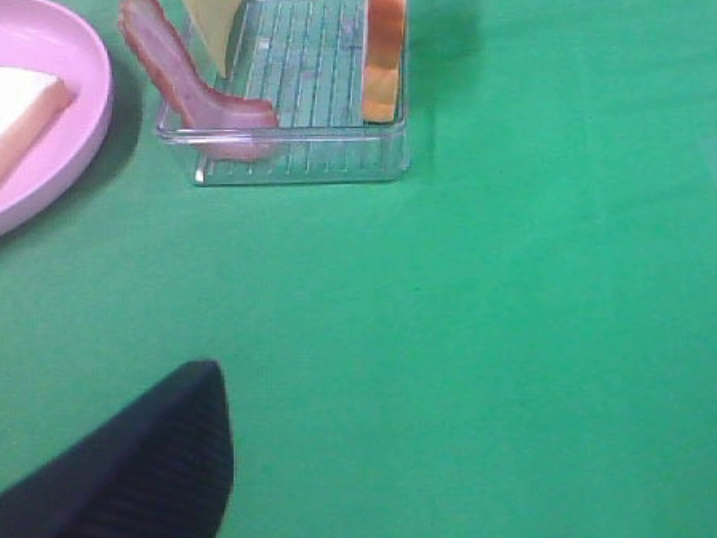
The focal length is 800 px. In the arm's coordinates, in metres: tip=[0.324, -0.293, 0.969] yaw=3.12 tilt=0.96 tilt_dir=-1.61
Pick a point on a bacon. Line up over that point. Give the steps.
Bacon: at (205, 106)
Spot straight below the gripper: below the picture
Offset right in the picture: about -0.139 m
Offset up in the picture: about 0.256 m
Picture right, in the arm's axes = (cos(yaw), sin(yaw)) = (cos(3.12), sin(3.12)) = (-1.000, 0.022)
Picture up, in the arm's axes = (-sin(yaw), cos(yaw)) = (-0.022, -1.000)
Move = offset right * picture right + offset up * picture up = -0.139 * (-1.000, 0.022) + 0.256 * (-0.022, -1.000) = (0.133, -0.259) m
Target = tip + move = (0.324, -0.293) + (0.133, -0.259) = (0.457, -0.552) m
Length of the move = sqrt(0.133^2 + (-0.259)^2) = 0.291 m
Lined up before moving (within 0.02 m)? 0.291 >= 0.02, so no
